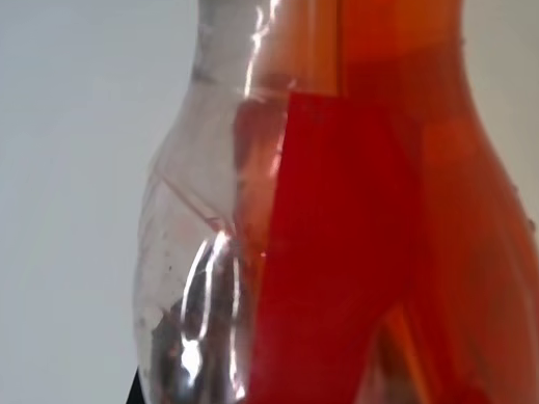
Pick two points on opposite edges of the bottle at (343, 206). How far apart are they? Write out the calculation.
Real span ≈ 22.2 cm
Endpoints: (142, 206), (521, 206)
Span in the image = 521 - 142 = 379 px
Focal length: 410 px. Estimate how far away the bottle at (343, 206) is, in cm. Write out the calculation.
Distance = focal length · real span / span in the image = 410 · 22.2 / 379 = 24.0 cm
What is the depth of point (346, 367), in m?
0.09
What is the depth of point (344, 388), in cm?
8.2
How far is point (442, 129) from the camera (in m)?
0.22
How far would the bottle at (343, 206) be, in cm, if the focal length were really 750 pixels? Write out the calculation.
Distance = focal length · real span / span in the image = 750 · 22.2 / 379 = 43.9 cm
